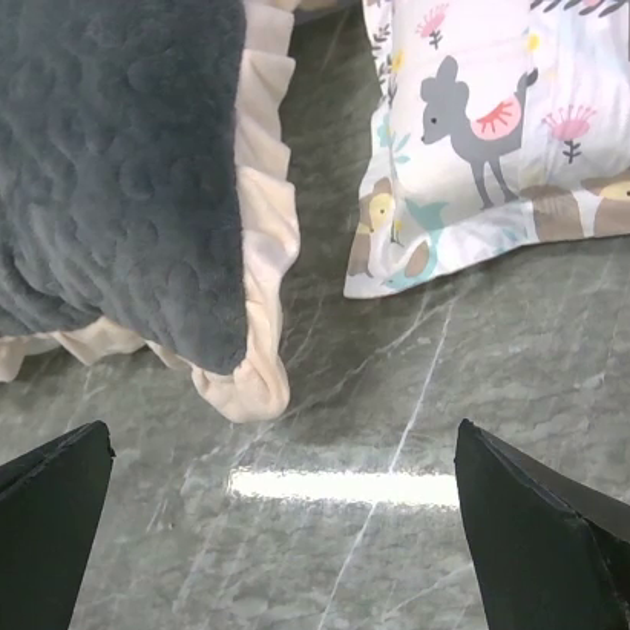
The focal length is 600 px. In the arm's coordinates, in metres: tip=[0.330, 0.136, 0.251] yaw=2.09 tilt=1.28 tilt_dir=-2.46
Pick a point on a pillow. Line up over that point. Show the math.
Pillow: at (34, 175)
Going straight down, the gripper lands at: (494, 525)
Error right in the picture ~ -0.227 m
Error up in the picture ~ 0.211 m
Picture right, in the arm's axes = (cos(yaw), sin(yaw)) = (cos(2.09), sin(2.09)) = (-0.496, 0.868)
Picture up, in the arm's axes = (-sin(yaw), cos(yaw)) = (-0.868, -0.496)
Move = error right * picture right + error up * picture up = -0.227 * (-0.496, 0.868) + 0.211 * (-0.868, -0.496) = (-0.071, -0.302) m
Goal = tip + move = (0.330, 0.136) + (-0.071, -0.302) = (0.259, -0.166) m
Length of the move = sqrt((-0.071)**2 + (-0.302)**2) = 0.310 m
Already lined up (within 0.02 m)? 0.310 >= 0.02, so no
